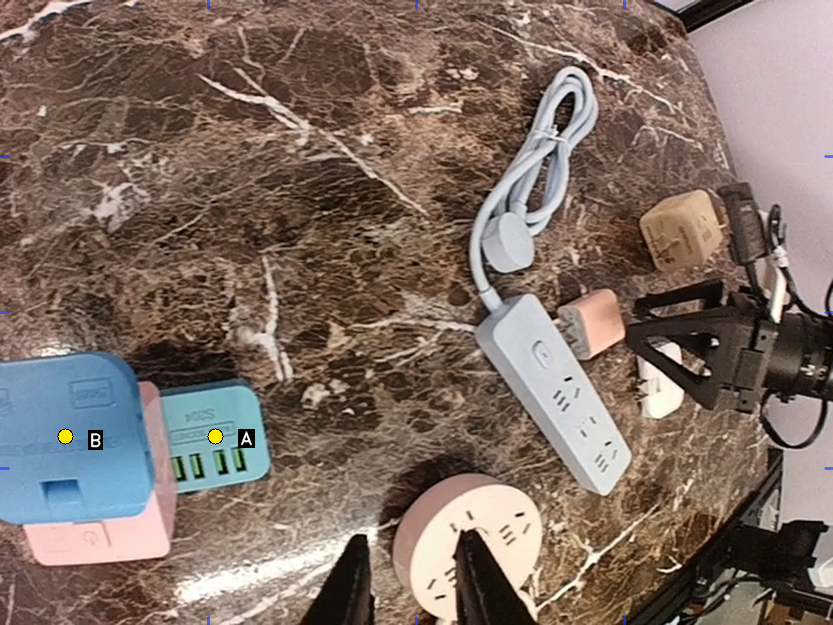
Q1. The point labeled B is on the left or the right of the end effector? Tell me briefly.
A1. Left!

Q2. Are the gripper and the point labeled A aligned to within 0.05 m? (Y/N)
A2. N

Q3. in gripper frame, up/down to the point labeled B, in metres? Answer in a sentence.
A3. Offset is 0.009 m up.

